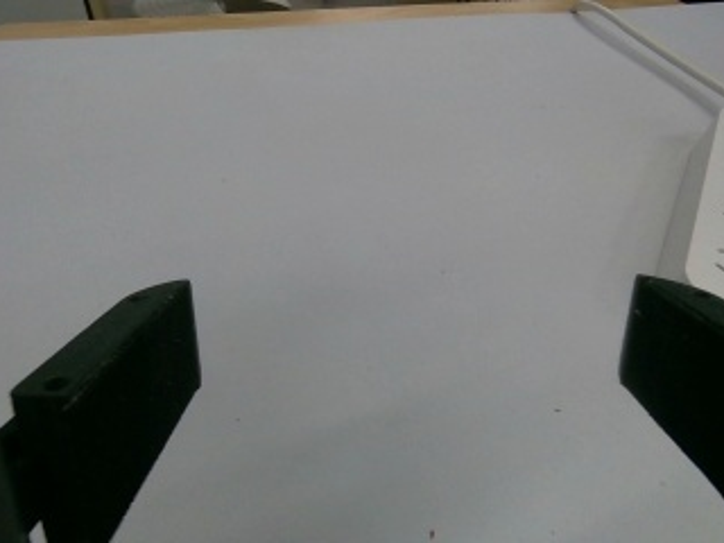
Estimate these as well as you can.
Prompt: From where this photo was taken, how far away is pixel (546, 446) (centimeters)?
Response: 17.0 centimeters.

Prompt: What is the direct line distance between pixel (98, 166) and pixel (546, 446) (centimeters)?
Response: 25.4 centimeters.

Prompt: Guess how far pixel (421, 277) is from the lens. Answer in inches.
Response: 8.8 inches.

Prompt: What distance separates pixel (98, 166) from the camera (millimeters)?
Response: 261 millimeters.

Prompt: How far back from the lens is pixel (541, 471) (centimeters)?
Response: 16.4 centimeters.

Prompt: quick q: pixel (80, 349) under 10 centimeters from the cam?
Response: Yep.

